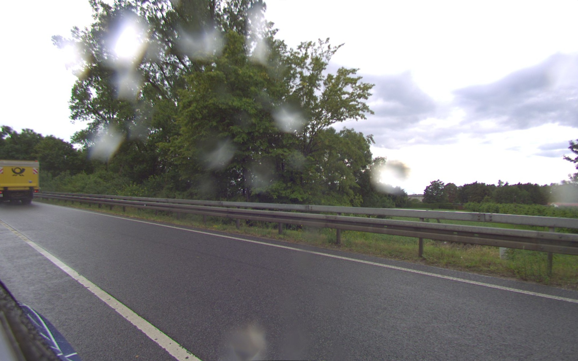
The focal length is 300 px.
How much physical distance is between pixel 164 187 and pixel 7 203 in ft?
41.4

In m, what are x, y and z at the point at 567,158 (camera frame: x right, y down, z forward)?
(19.38, -1.42, 20.57)

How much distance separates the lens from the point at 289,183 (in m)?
13.0

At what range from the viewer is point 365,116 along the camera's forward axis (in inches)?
592

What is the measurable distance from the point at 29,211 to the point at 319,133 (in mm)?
18133

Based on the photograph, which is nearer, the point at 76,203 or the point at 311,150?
the point at 311,150

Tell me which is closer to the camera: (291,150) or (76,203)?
(291,150)

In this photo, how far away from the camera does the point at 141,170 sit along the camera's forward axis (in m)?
21.7

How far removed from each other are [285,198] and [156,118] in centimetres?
1395

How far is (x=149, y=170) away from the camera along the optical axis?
78.6 feet

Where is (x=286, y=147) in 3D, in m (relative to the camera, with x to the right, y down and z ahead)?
(0.10, -1.40, 13.71)

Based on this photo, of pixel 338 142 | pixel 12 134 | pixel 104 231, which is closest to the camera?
pixel 104 231

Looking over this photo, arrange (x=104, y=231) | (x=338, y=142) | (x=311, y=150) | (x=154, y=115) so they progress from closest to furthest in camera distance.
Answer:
1. (x=104, y=231)
2. (x=338, y=142)
3. (x=311, y=150)
4. (x=154, y=115)

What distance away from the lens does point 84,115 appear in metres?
43.8

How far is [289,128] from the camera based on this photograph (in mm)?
13534

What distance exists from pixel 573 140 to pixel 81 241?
1077 inches

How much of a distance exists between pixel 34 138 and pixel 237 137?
2109 inches

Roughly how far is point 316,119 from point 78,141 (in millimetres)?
46202

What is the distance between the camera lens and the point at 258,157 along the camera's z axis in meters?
12.9

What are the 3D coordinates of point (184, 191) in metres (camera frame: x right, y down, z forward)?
(-6.98, 0.83, 20.93)

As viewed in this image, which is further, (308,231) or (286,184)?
(286,184)

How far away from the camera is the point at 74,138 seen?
150 ft

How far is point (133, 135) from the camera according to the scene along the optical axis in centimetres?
2242
